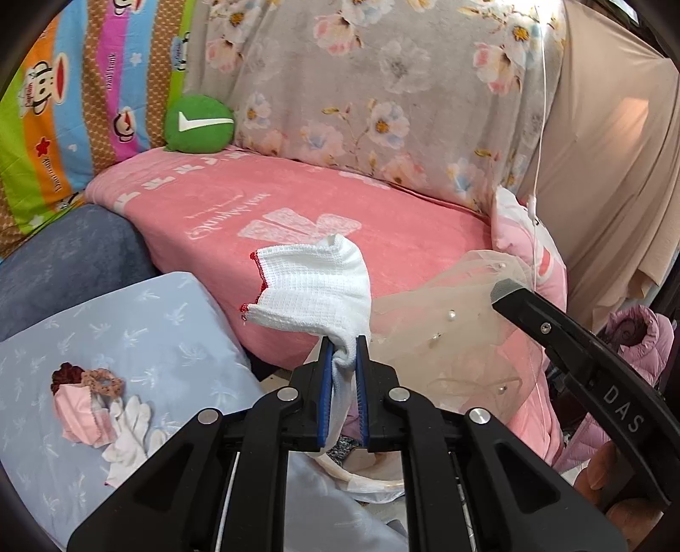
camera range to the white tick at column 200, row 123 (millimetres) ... 876
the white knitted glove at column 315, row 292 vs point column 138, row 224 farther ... point column 138, row 224
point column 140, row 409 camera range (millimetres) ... 236
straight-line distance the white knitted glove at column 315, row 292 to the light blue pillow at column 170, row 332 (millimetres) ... 359
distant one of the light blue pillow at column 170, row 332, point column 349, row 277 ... light blue pillow at column 170, row 332
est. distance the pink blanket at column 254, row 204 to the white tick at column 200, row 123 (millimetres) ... 670
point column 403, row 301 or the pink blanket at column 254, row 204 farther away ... pink blanket at column 254, row 204
